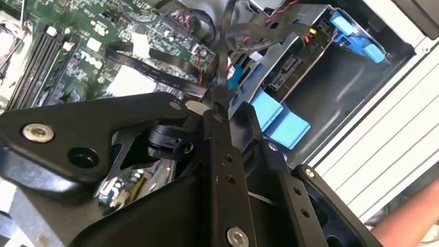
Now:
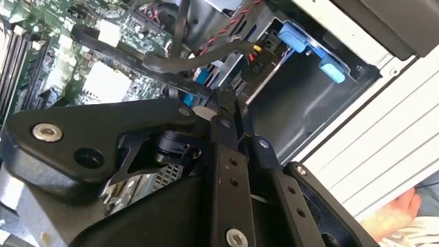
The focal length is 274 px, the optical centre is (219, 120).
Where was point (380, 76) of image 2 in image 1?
[414, 53]
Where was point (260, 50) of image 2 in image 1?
[315, 32]
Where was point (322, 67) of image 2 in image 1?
[364, 49]
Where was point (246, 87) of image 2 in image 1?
[297, 68]
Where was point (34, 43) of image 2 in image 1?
[65, 43]
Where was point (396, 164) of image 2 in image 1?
[394, 164]
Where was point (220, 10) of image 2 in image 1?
[262, 9]
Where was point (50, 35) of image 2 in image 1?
[79, 38]
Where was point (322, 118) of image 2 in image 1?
[359, 97]
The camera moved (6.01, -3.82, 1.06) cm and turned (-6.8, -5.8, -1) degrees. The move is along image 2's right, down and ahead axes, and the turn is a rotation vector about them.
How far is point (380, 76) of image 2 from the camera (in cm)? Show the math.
In image 1: (414, 53)
Lens distortion: small
With the camera's turn undone = (414, 53) rotated by (6.8, 5.8, 1) degrees = (470, 14)
Parallax in x = 470 - 380 = 90 px
Pixels from centre = 470 - 219 = 251 px
Depth = (focal length * move right - pixels from centre * move ahead) / parallax = (274 * 6.01 - 251 * 1.06) / 90 = (1646.74 - 266.06) / 90 = 1380.68 / 90 = 15.3 cm
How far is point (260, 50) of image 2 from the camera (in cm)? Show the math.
In image 1: (315, 32)
Lens distortion: small
With the camera's turn undone = (315, 32) rotated by (6.8, 5.8, 1) degrees = (355, -8)
Parallax in x = 355 - 260 = 95 px
Pixels from centre = 355 - 219 = 136 px
Depth = (focal length * move right - pixels from centre * move ahead) / parallax = (274 * 6.01 - 136 * 1.06) / 95 = (1646.74 - 144.16) / 95 = 1502.58 / 95 = 15.8 cm
